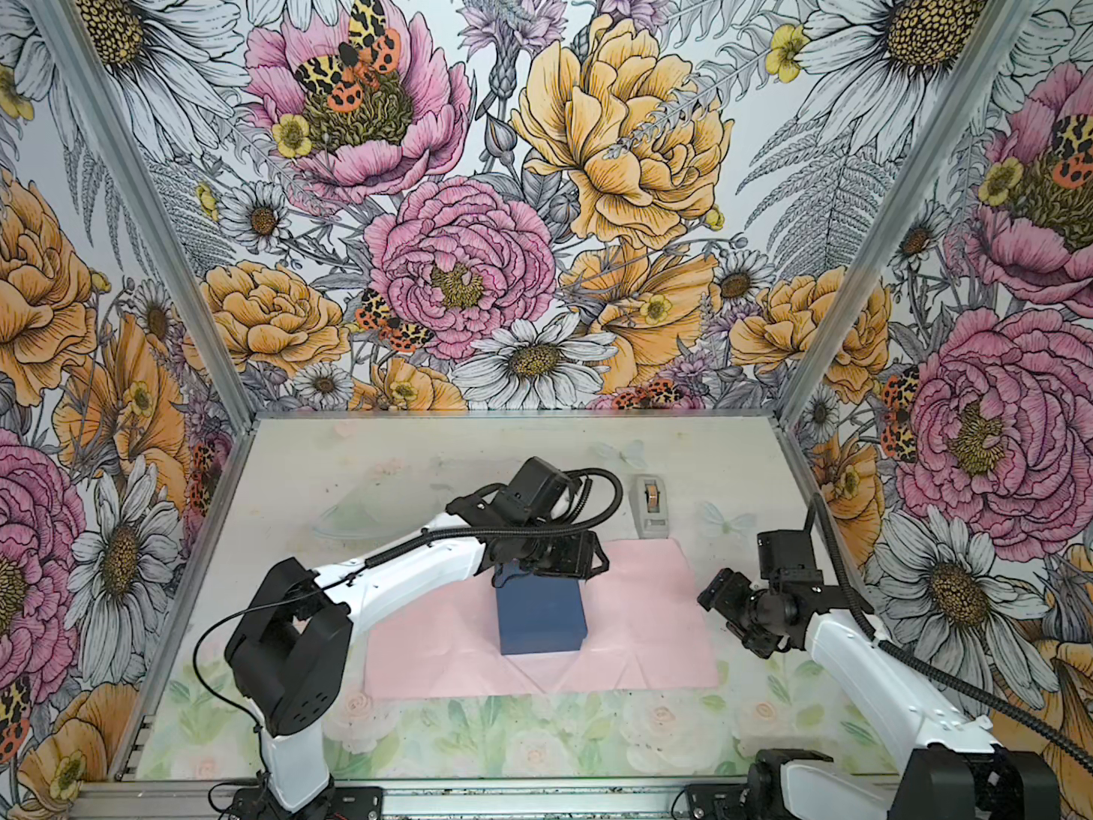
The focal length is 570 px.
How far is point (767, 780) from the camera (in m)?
0.672
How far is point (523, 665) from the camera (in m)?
0.886
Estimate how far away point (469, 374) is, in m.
1.209
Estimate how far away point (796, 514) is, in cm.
109.1
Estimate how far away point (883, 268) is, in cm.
98.6
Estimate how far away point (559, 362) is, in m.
1.190
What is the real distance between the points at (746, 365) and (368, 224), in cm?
80.5
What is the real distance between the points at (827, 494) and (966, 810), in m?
0.842
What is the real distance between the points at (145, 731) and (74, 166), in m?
0.807
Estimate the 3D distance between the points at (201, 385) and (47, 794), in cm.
69.6
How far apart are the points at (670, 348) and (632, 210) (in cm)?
31.0
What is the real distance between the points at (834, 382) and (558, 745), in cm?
87.5
